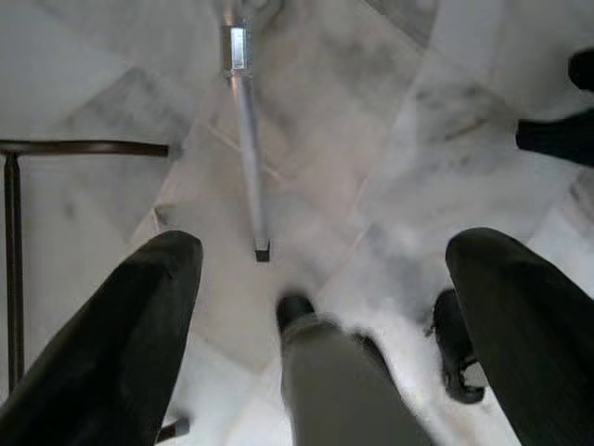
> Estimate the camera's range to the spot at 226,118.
approximately 62.0 centimeters
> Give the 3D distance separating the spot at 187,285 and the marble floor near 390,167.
approximately 57.7 centimeters
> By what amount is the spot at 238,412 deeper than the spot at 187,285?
approximately 51.9 centimeters
